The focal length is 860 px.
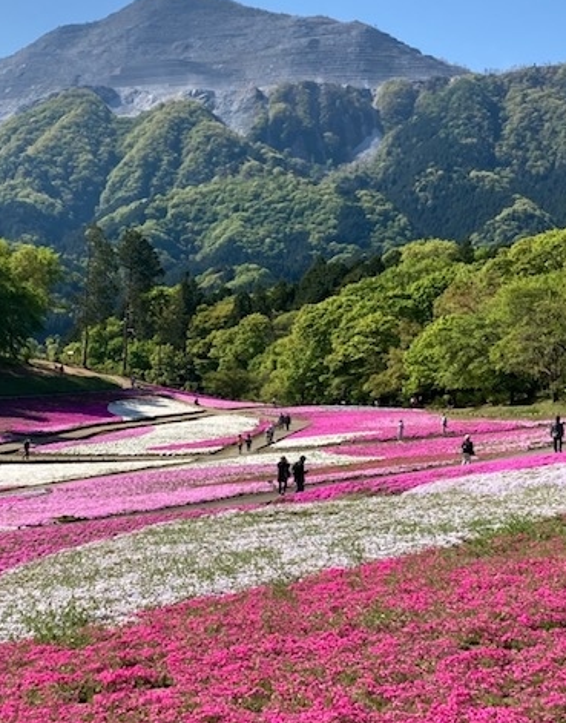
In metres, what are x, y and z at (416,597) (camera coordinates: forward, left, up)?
(19.39, -2.99, -5.31)

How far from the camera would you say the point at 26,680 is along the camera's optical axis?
16672mm

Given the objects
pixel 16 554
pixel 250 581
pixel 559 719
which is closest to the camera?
pixel 559 719

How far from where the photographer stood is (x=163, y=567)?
25.7 m

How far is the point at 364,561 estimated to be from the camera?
2452cm

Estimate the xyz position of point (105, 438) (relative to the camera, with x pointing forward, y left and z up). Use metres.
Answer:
(71.46, 14.98, -6.48)

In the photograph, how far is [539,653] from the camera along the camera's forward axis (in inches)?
594

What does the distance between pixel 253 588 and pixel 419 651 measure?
751 cm

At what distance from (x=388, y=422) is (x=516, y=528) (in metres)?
41.8

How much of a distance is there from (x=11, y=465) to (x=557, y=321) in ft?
151

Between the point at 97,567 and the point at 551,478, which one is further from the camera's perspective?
the point at 551,478

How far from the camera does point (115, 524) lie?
34.1 m

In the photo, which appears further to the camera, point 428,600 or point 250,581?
point 250,581

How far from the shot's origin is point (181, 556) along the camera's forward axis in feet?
88.6

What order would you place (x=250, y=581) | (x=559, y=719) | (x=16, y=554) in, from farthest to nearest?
(x=16, y=554) → (x=250, y=581) → (x=559, y=719)

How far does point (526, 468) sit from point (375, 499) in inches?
290

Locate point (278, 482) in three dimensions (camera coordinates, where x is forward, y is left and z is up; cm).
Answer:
(4068, 23, -577)

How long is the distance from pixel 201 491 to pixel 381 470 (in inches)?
366

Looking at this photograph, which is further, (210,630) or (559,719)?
(210,630)

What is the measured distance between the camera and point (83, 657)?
1788cm

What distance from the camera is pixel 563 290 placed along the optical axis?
78.5 metres

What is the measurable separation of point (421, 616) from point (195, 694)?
537 cm

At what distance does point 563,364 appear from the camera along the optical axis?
242 ft
